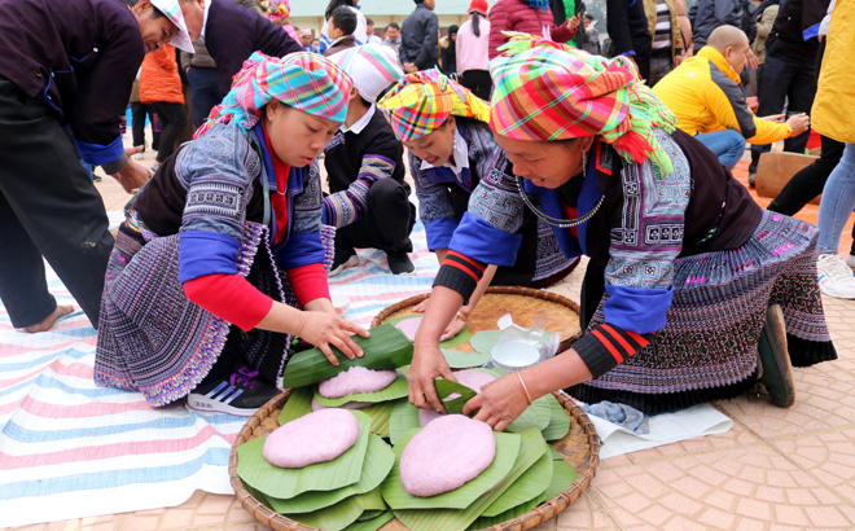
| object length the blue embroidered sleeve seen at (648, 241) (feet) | 1.1 |
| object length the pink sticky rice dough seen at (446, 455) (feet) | 0.6 |
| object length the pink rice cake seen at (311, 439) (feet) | 0.6 |
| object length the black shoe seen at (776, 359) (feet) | 0.7 |
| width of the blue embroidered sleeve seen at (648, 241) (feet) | 0.4 |
